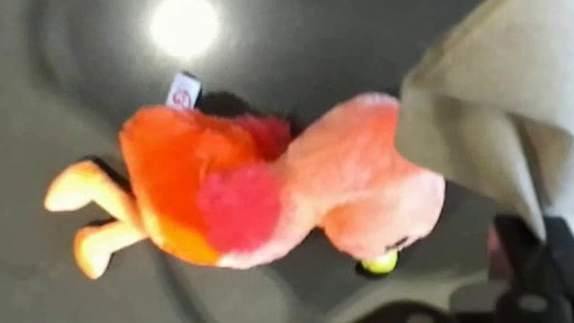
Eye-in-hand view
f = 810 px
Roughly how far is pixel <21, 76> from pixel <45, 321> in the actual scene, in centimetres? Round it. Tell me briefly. The distance separating pixel <21, 76> and pixel <45, 321> is roughly 16cm.
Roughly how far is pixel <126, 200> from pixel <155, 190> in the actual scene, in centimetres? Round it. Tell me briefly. The distance separating pixel <126, 200> and pixel <155, 190> is roughly 6cm.
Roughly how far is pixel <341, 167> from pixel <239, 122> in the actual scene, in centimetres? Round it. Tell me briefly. The distance separating pixel <341, 167> and pixel <239, 122> is roughly 8cm.
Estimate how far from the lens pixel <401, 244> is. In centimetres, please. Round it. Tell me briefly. Pixel <401, 244> has a depth from the camera of 43cm.
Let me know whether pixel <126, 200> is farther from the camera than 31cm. Yes
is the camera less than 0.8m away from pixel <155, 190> Yes
